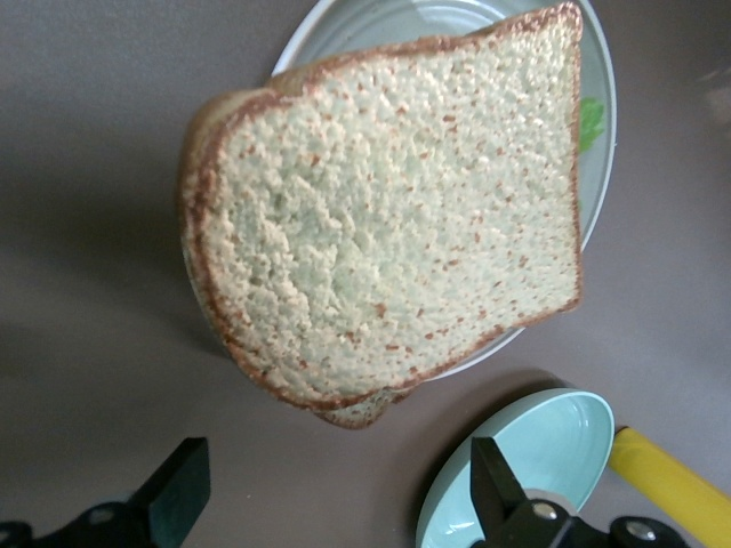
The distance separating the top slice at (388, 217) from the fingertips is 0.088 m.
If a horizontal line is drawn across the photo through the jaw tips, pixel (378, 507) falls below it.
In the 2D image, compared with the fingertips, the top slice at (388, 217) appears higher.
